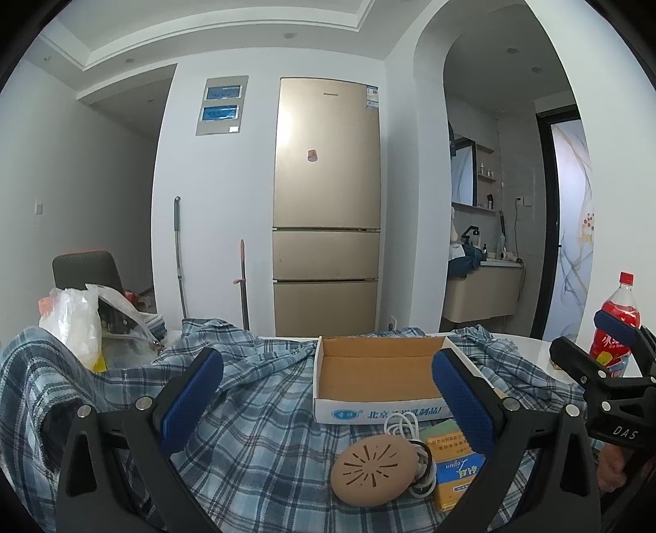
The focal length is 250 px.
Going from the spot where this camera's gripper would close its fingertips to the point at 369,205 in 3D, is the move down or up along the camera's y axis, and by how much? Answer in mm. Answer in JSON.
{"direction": "up", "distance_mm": 380}

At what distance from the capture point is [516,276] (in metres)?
1.494

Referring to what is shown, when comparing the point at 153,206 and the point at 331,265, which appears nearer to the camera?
the point at 331,265

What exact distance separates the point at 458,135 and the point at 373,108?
1103 mm

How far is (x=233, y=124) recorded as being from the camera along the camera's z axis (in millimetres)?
1420

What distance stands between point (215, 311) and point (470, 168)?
234.9 centimetres

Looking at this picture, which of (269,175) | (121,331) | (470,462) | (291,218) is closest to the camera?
(470,462)

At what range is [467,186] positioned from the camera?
72.39 inches

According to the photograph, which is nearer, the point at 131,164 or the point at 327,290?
the point at 327,290

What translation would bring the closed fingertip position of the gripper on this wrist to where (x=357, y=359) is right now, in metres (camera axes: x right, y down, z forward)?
(0.052, 0.111, 0.297)

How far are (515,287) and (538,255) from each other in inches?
15.40

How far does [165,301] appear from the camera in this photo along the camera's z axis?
155.5cm

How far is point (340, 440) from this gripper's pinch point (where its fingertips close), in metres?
0.183

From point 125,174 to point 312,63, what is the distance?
260.6cm

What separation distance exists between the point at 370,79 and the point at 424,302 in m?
1.714

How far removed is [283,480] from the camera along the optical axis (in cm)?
17.9

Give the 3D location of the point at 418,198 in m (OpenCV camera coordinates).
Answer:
(0.508, -0.438, 1.308)

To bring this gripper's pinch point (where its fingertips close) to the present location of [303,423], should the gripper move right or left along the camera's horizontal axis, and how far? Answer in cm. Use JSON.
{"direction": "left", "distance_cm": 2.9}

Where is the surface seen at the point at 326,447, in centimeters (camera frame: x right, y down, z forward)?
(-0.2, 18.2, 22.3)

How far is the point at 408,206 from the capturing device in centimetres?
143.0

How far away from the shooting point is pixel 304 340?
51.8 cm

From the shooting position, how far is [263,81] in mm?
1382

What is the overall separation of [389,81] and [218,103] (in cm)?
127.5

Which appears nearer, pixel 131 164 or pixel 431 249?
pixel 431 249

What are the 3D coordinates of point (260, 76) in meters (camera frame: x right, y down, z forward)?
(-0.498, -1.469, 1.368)

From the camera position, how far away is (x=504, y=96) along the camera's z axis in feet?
4.455

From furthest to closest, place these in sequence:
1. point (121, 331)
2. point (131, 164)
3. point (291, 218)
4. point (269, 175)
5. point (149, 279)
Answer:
1. point (149, 279)
2. point (131, 164)
3. point (269, 175)
4. point (291, 218)
5. point (121, 331)
